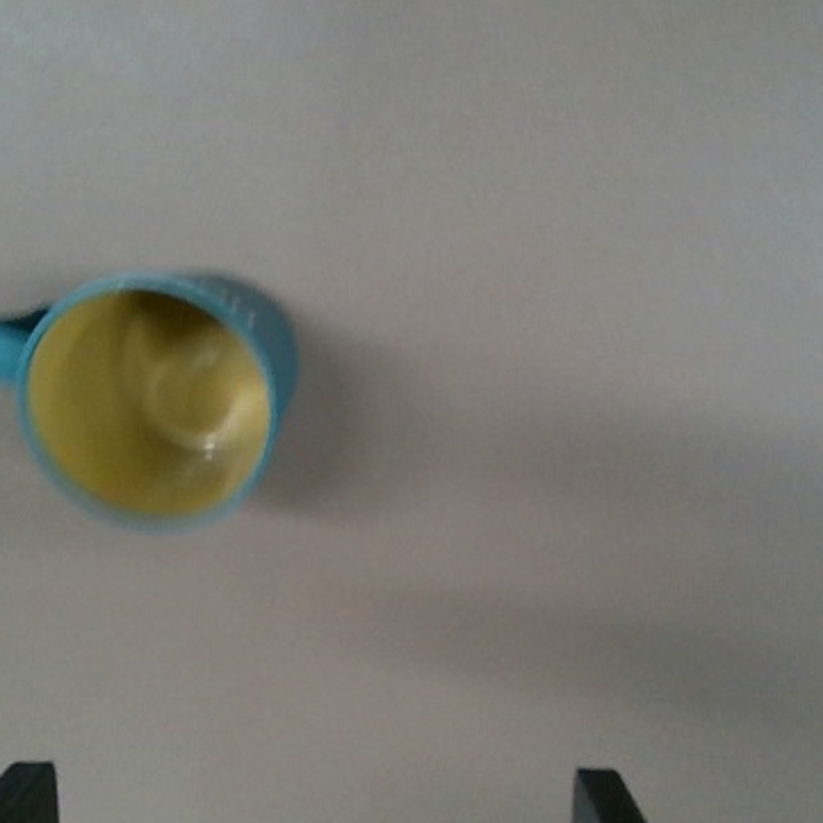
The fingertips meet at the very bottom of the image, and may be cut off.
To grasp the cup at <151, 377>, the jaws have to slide left.
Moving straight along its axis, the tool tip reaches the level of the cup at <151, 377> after 22 centimeters.
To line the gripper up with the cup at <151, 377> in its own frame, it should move 9 centimeters left and 7 centimeters up.
